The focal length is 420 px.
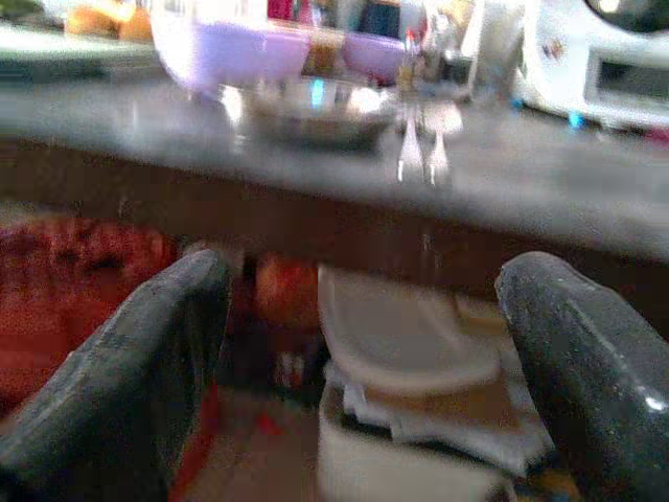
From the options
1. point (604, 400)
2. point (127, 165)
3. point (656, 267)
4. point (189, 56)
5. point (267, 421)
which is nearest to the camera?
point (604, 400)

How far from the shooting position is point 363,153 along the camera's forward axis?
0.992ft

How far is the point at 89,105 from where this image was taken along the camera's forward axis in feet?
1.134

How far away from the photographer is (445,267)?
26.9 centimetres

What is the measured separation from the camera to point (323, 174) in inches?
10.47

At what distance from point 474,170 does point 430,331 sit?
22.36 inches

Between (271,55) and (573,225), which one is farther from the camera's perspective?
(271,55)

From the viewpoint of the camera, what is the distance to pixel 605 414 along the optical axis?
0.063m

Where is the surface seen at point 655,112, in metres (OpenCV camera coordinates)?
(0.415, -0.172, 0.541)

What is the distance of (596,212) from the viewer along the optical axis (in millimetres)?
247

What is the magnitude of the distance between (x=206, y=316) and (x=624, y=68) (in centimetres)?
68.0

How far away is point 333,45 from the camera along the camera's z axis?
649 millimetres

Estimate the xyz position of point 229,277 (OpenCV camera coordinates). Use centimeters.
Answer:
(-2.4, 0.7, 9.7)

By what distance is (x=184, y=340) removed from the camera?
72 mm

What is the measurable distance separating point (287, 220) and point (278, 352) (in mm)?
728

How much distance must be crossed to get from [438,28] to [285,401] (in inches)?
33.44

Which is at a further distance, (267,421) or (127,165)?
(267,421)
